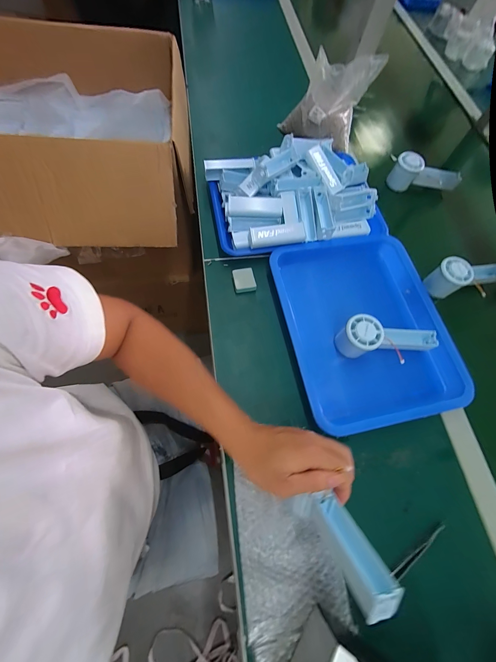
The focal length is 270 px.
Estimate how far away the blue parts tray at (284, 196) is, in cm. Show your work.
Opposite edges: (214, 220), (377, 192)
Real size ≈ 33.3 cm
Size in pixels = √((377 - 214)² + (220 - 192)²) = 165 px
Depth = focal length · real size / size in pixels = 270 · 33.3 / 165 = 54.5 cm
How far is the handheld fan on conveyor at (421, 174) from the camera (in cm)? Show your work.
Opposite edges: (395, 161), (454, 189)
Real size ≈ 14.8 cm
Size in pixels = √((454 - 395)² + (189 - 161)²) = 65 px
Depth = focal length · real size / size in pixels = 270 · 14.8 / 65 = 61.5 cm
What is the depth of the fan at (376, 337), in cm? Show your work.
Opposite edges: (336, 334), (438, 345)
Real size ≈ 17.0 cm
Size in pixels = √((438 - 336)² + (345 - 334)²) = 103 px
Depth = focal length · real size / size in pixels = 270 · 17.0 / 103 = 44.6 cm
